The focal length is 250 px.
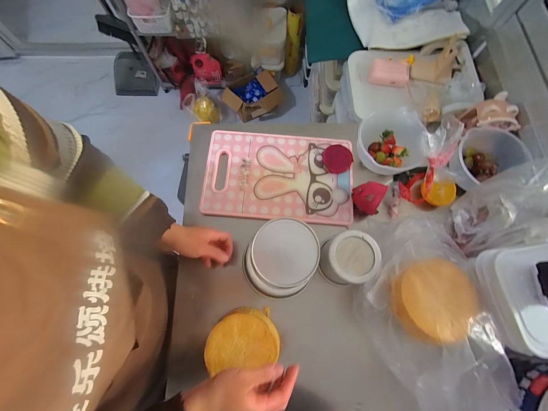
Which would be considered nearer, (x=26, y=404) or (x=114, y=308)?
(x=26, y=404)

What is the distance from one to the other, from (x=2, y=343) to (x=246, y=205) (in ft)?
1.433

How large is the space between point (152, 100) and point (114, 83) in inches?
11.49

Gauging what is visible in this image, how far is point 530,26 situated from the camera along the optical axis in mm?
605

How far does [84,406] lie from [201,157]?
533mm

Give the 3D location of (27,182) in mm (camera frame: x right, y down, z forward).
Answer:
(-229, -21, 232)

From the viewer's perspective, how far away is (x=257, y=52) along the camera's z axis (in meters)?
1.360

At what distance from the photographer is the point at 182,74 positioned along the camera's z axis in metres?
1.404

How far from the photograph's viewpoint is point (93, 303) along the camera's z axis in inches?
10.59

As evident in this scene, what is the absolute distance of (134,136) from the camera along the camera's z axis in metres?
1.569

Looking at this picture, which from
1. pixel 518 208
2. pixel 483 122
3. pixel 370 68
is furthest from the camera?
pixel 370 68

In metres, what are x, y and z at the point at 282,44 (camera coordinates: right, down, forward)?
(0.046, -0.851, 1.320)

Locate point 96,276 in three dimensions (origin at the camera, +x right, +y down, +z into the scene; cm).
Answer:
(-19.6, 7.8, 27.4)

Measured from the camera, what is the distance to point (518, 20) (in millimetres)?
601

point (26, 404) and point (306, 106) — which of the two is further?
point (306, 106)

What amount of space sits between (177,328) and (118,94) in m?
1.593

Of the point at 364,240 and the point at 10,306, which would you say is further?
the point at 364,240

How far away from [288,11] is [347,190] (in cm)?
118.3

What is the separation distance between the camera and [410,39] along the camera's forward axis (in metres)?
0.727

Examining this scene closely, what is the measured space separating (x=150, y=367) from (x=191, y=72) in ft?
4.824

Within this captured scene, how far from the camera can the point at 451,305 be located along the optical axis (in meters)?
0.414

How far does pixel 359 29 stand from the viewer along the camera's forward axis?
0.829 metres

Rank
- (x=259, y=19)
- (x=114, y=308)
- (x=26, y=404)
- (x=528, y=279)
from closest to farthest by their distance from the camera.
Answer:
(x=26, y=404) → (x=114, y=308) → (x=528, y=279) → (x=259, y=19)
